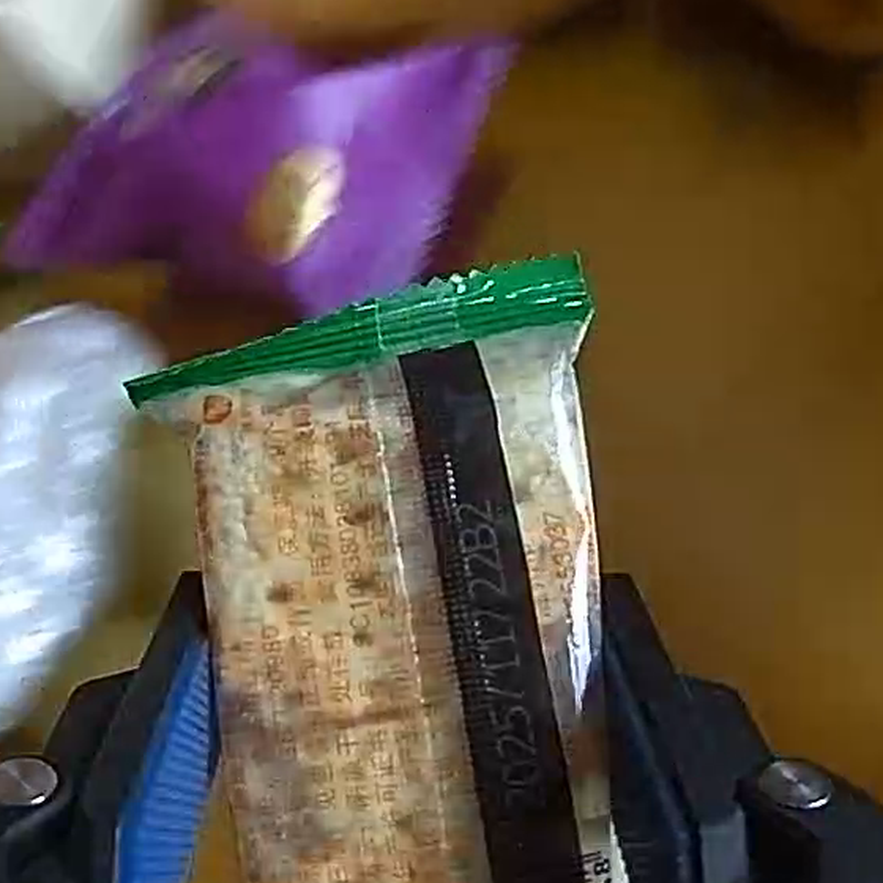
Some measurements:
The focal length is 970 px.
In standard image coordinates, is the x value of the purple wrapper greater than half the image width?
no

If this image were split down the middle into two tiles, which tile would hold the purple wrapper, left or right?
left

